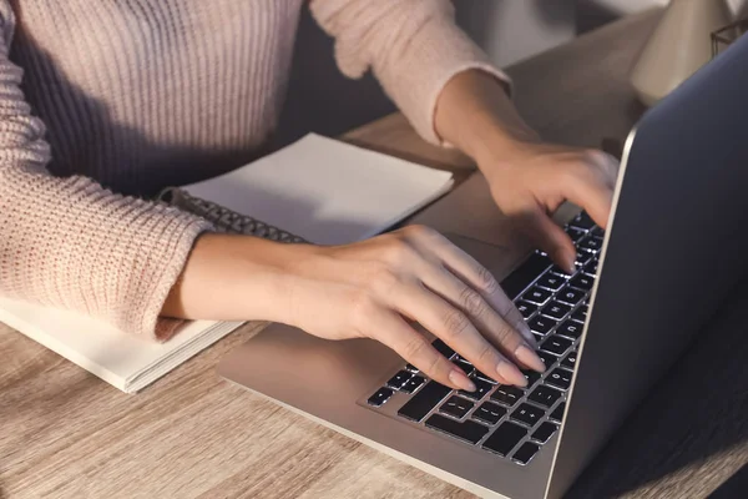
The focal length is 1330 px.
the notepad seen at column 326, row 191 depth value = 944 millimetres
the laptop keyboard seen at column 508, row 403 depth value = 730 millimetres
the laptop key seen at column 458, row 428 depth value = 719 millimetres
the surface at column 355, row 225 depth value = 900 millimetres
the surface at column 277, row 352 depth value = 784 millimetres
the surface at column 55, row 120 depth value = 963 millimetres
